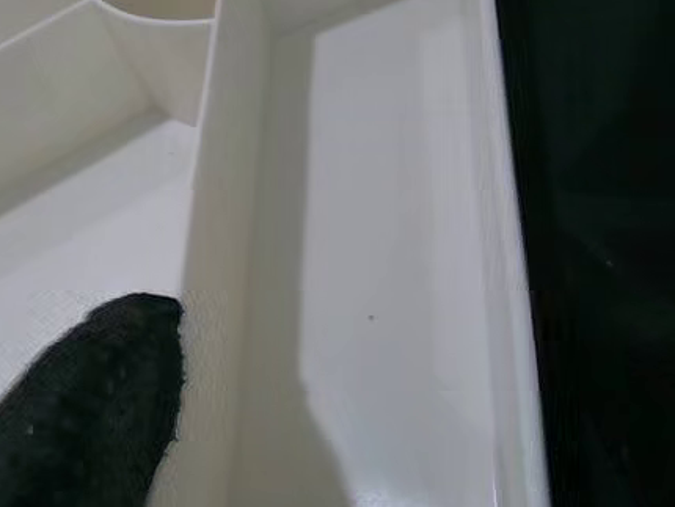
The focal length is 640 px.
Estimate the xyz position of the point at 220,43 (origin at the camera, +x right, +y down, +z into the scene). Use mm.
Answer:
(-26, -46, 140)

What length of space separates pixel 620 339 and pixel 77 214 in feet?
0.438

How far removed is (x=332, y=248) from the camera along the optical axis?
0.137 metres

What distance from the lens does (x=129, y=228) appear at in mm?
163

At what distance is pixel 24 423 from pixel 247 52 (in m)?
0.111

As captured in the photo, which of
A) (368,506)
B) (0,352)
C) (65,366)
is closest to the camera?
(65,366)

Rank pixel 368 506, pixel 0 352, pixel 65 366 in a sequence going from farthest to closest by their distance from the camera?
pixel 0 352 → pixel 368 506 → pixel 65 366

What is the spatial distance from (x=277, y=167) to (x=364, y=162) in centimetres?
2.1

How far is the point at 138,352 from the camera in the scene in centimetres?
8.3

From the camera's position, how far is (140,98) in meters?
0.174

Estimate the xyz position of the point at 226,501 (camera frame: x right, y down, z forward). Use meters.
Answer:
(-0.020, 0.044, 0.113)

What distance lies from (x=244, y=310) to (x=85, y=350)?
5.6 centimetres

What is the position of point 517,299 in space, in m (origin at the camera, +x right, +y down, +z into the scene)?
(0.025, 0.006, 0.088)

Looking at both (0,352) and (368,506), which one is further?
(0,352)

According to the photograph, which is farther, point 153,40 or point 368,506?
point 153,40

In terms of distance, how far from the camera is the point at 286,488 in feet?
0.369

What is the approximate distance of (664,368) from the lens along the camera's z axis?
3.62 inches

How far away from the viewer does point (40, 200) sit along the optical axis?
17.2 cm

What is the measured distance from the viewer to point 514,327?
0.285ft

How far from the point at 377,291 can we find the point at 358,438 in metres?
0.030

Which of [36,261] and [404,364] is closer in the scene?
[404,364]

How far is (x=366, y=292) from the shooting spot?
13.0 cm

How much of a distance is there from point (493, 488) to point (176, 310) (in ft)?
0.189
